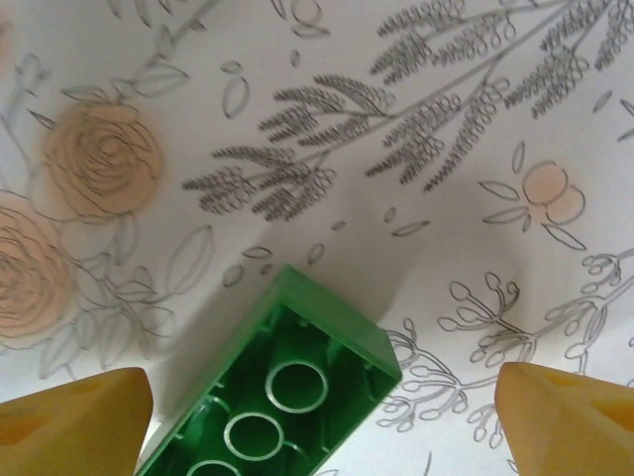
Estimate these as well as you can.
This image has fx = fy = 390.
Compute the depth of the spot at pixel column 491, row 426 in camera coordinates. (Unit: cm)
11.0 cm

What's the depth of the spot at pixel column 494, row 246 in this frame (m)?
0.095 m

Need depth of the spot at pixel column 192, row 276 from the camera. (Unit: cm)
9.7 cm

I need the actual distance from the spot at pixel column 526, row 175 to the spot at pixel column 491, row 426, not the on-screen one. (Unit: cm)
7.1 cm

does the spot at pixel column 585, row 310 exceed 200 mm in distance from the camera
no

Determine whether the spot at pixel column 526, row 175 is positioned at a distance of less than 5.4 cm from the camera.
no

